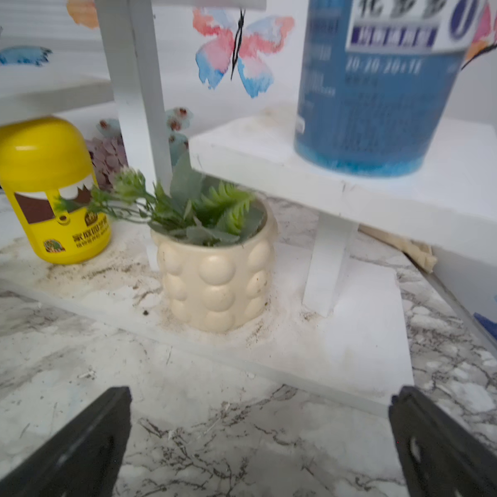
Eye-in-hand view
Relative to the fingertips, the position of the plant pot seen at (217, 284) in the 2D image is higher.
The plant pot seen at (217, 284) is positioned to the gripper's left.
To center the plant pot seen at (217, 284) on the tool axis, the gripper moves 2.8 cm left and 2.3 cm down.
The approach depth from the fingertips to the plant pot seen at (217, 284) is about 10.3 cm.
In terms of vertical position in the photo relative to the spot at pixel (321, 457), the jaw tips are further up.
